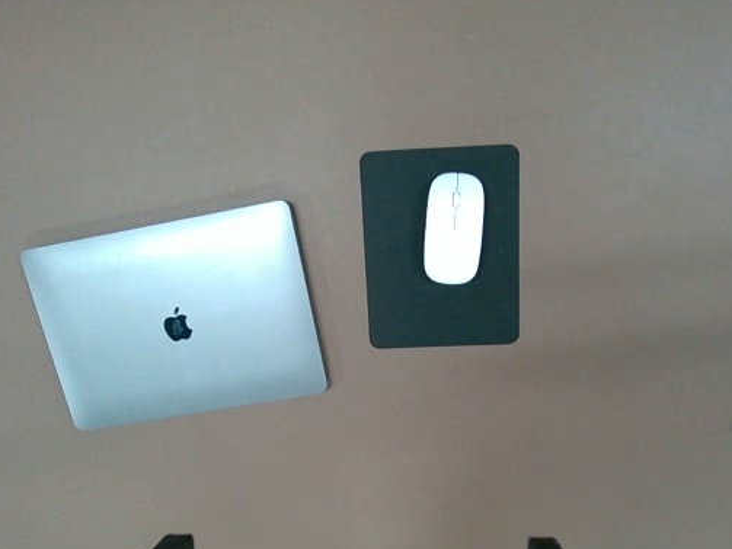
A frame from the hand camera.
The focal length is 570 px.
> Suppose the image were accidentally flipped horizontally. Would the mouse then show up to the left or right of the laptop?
left
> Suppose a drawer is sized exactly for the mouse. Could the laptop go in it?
no
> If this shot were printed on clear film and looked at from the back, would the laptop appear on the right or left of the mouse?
right
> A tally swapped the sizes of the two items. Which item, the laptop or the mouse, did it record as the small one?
the laptop
